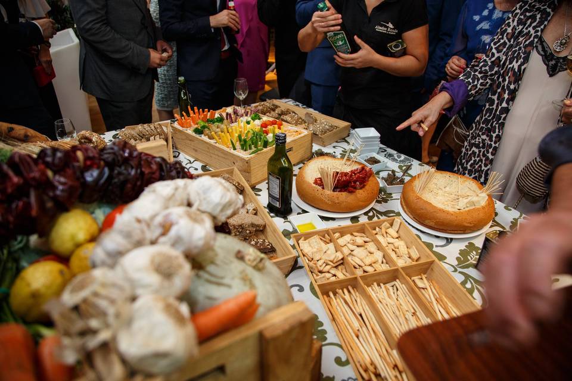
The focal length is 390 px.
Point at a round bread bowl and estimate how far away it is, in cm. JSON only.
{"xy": [446, 215], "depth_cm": 113.8}
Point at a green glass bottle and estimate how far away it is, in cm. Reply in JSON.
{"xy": [280, 178], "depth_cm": 117.4}
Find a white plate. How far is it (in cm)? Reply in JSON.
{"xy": [440, 233], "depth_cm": 117.8}
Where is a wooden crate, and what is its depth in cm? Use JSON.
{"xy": [236, 159], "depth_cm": 137.9}
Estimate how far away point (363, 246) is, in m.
1.128
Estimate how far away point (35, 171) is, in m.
0.653
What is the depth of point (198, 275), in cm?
65.5
